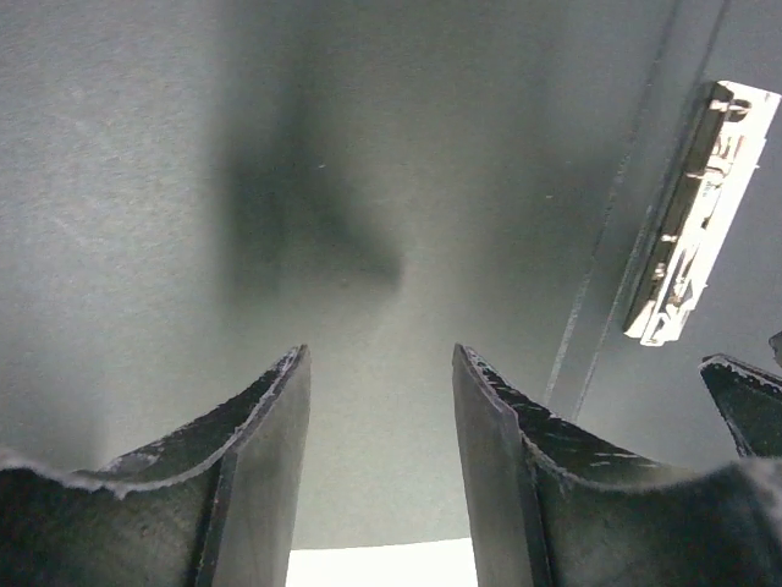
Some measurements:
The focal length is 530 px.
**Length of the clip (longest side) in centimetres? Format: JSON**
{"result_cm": 10.3}

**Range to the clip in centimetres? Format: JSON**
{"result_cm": 19.8}

